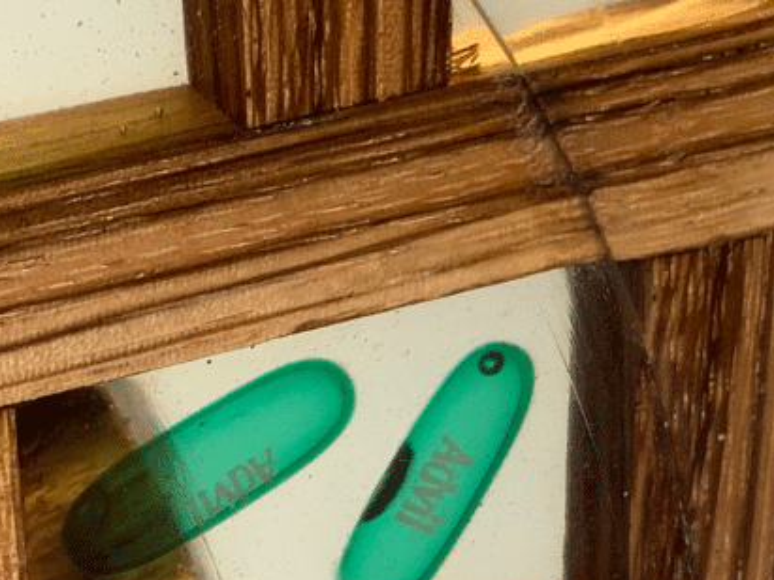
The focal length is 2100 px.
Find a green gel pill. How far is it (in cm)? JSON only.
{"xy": [208, 466], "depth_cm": 12.8}
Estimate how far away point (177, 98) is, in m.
0.122
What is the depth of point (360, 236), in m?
0.119
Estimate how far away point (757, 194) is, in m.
0.122
